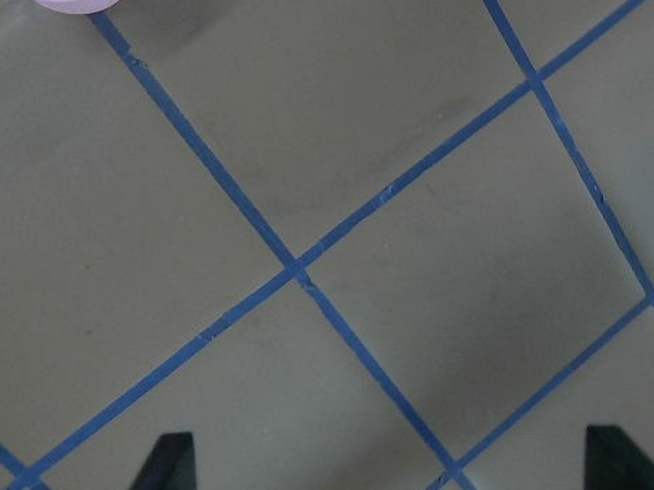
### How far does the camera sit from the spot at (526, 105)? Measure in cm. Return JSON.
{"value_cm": 51.8}

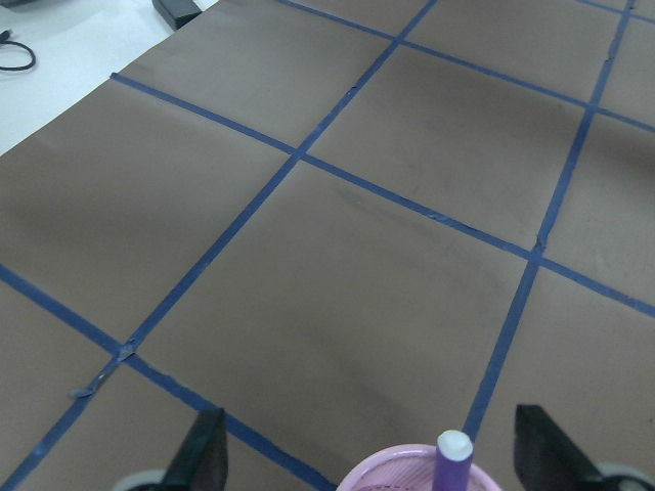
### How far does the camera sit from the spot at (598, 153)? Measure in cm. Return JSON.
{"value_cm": 48.9}

